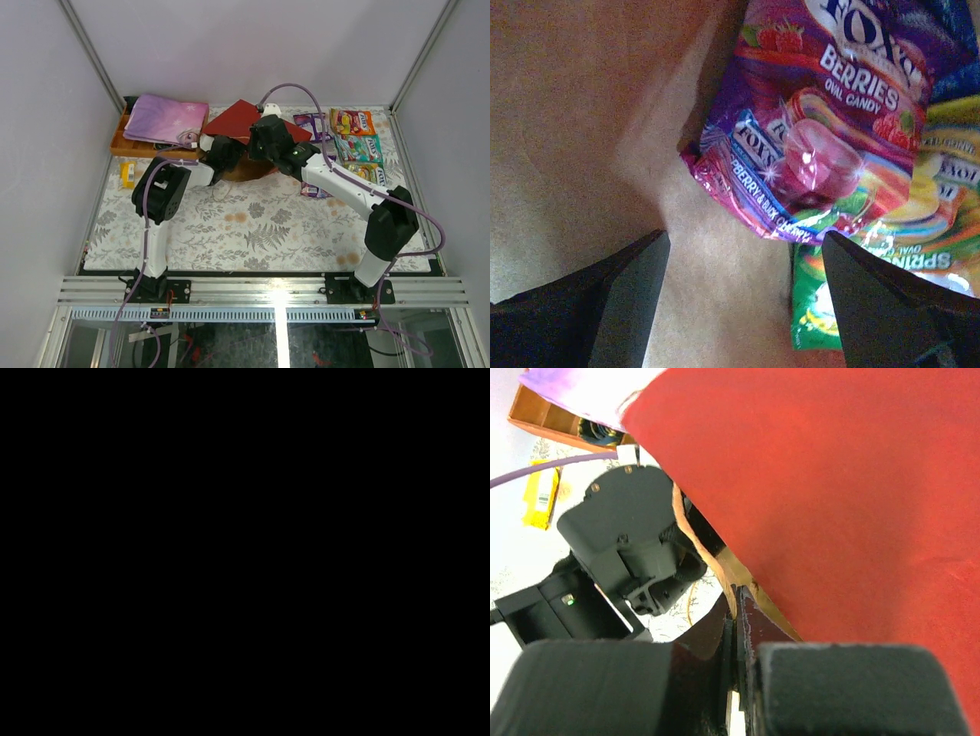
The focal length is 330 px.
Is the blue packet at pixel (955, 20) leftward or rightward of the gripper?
right
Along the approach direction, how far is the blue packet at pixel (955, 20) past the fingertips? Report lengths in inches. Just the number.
4.5
